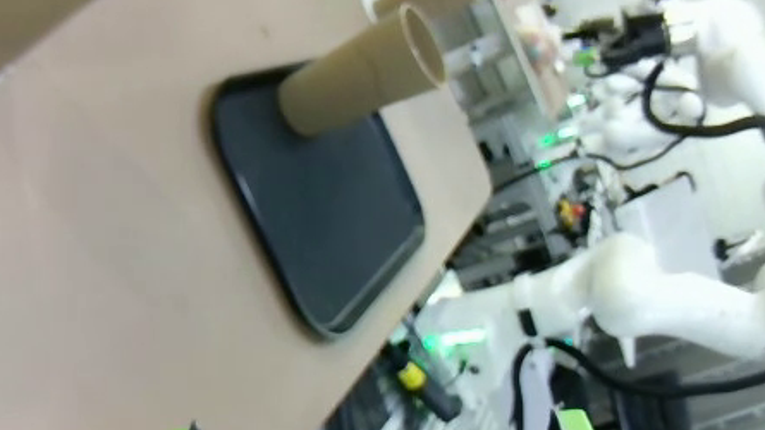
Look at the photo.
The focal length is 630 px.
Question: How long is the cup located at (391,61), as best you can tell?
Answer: 17.0 cm

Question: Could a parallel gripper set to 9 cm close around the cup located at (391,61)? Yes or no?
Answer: yes

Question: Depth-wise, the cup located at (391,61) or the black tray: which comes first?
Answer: the cup

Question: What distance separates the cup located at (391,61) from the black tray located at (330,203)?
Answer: 17.4 cm

